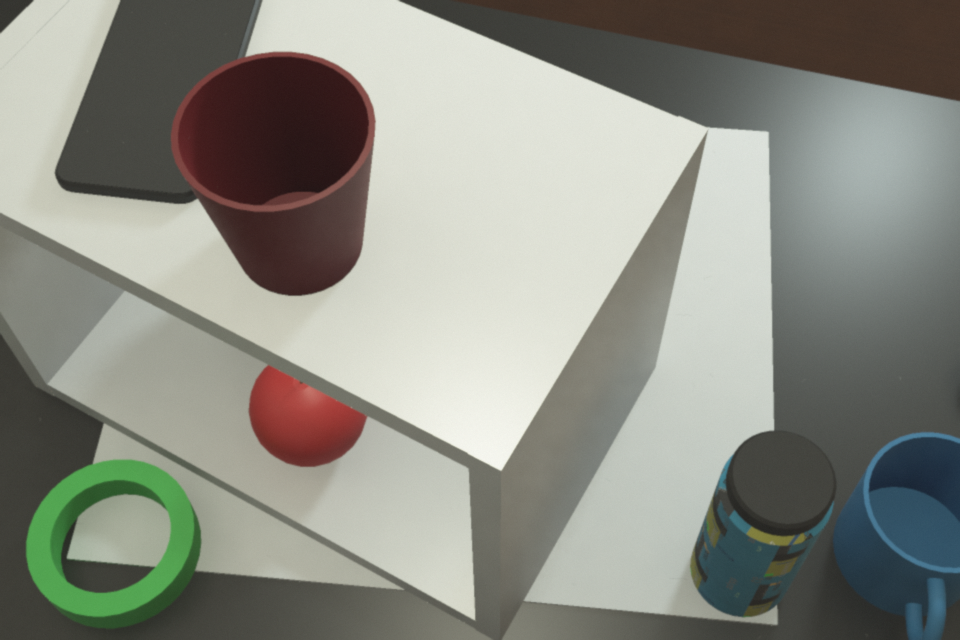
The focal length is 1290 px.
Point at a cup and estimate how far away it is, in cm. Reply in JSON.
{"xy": [279, 158], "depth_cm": 63.6}
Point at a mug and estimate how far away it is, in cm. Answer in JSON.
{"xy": [913, 524], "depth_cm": 84.0}
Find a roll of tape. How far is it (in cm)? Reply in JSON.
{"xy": [83, 497], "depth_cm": 84.0}
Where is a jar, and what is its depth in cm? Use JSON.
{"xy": [762, 522], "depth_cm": 68.6}
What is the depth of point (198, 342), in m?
0.898
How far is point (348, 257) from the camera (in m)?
0.619
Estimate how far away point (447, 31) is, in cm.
71.6
